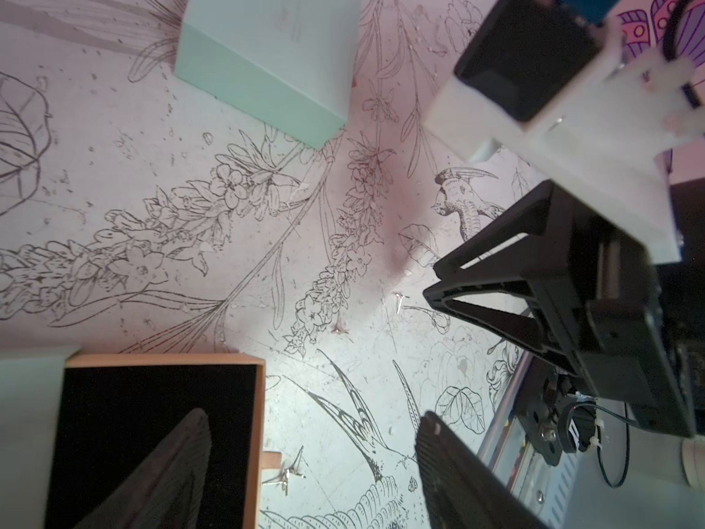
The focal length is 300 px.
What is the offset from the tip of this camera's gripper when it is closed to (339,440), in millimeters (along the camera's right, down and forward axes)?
(4, 51, 87)

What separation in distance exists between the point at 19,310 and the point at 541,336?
0.237 meters

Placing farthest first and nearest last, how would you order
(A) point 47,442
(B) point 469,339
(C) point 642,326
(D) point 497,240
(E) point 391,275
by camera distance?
(B) point 469,339
(E) point 391,275
(D) point 497,240
(C) point 642,326
(A) point 47,442

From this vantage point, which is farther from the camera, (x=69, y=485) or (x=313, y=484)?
(x=313, y=484)

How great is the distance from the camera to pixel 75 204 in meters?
0.115

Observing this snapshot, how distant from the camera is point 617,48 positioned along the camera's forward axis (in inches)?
3.67

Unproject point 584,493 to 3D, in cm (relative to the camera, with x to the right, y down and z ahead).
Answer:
(24.0, 22.4, 34.9)

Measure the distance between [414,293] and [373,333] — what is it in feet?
0.168

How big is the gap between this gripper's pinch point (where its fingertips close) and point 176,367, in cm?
5.9

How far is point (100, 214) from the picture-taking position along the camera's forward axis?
12.0 cm

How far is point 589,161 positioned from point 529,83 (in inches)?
1.31

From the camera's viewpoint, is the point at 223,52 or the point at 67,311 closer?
the point at 67,311

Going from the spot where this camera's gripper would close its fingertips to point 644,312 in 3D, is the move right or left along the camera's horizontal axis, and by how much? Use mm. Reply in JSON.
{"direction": "right", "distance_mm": 98}

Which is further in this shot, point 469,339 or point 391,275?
point 469,339

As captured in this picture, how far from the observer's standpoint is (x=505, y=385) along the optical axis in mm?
297

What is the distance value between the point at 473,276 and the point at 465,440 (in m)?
0.151

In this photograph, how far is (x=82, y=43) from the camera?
0.404ft

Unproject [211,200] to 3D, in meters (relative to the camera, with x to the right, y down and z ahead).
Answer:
(-0.077, -0.032, 0.151)

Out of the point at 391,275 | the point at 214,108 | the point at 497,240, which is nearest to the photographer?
the point at 214,108

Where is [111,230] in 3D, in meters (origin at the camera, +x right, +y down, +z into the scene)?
(-0.110, -0.014, 0.122)

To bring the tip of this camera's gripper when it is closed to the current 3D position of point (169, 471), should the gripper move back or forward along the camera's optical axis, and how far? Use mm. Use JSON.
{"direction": "back", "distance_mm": 29}

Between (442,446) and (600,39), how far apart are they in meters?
0.114

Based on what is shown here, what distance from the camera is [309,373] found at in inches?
6.86

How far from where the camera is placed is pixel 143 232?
13.0cm

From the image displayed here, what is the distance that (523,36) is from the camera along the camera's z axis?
0.095m

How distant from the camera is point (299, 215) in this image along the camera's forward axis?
18.4 centimetres

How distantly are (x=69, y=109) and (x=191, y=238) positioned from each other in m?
0.074
